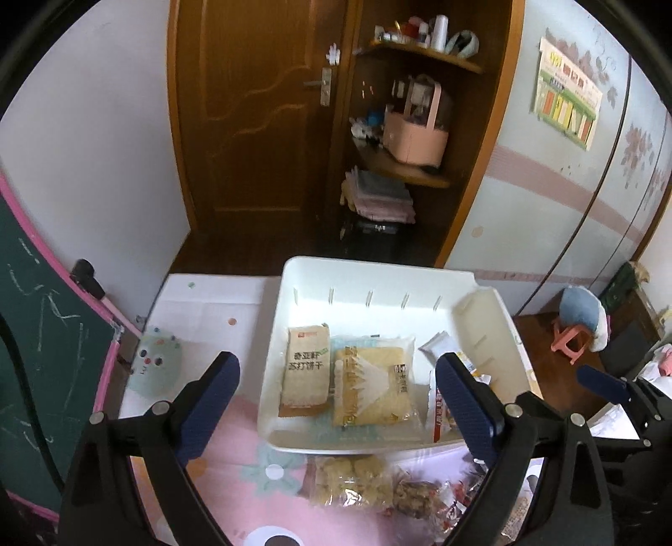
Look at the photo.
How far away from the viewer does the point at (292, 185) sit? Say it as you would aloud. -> Fifty-two inches.
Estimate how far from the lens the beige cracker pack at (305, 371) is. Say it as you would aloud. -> Twelve inches.
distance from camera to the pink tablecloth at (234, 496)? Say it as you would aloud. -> Eight inches.
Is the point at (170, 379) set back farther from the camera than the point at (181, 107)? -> No.
